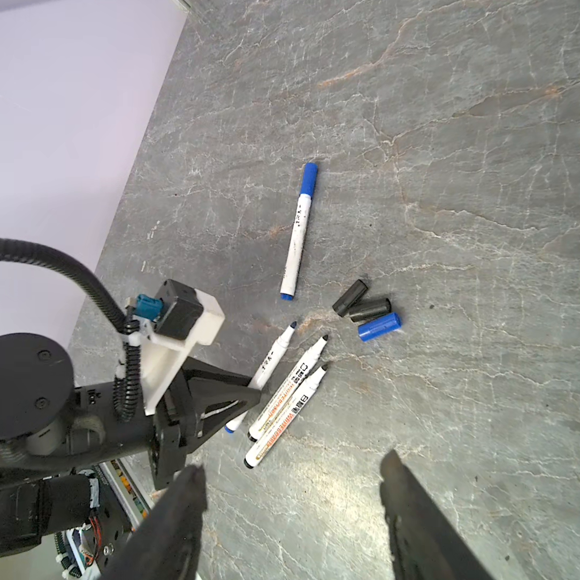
the white pen located at [311, 383] less than 50 cm from the end effector fingertips
Reply YES or NO.

YES

whats the distance gripper tips -> the blue pen cap located at [386, 323]
Report lengths in centimeters. Number only.

21.3

